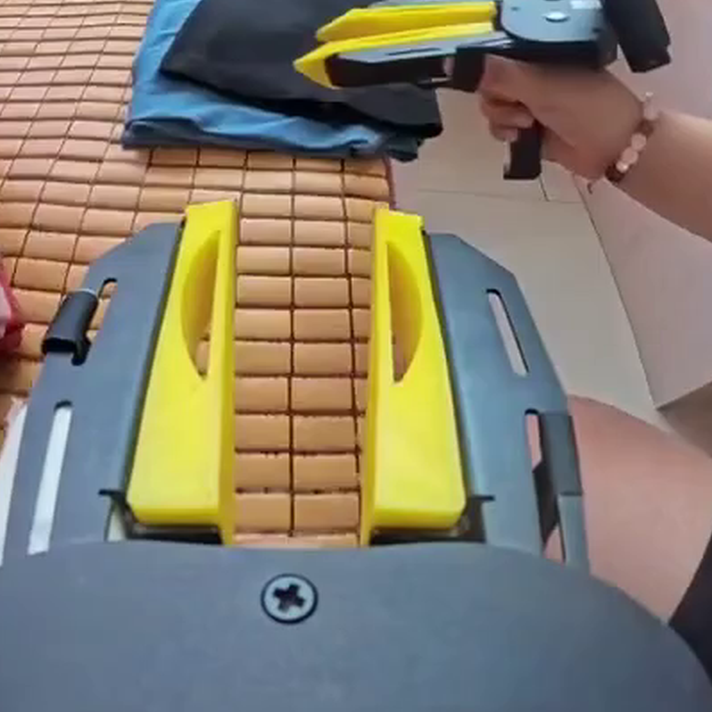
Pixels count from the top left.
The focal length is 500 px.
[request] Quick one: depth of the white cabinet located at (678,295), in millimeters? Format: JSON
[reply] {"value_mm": 1064}
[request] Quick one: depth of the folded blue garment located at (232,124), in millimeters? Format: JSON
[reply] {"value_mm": 398}
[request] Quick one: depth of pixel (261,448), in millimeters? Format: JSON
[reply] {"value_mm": 332}
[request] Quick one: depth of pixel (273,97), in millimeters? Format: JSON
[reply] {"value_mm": 402}
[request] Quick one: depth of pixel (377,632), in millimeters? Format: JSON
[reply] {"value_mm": 53}
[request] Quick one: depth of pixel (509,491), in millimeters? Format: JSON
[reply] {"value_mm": 72}
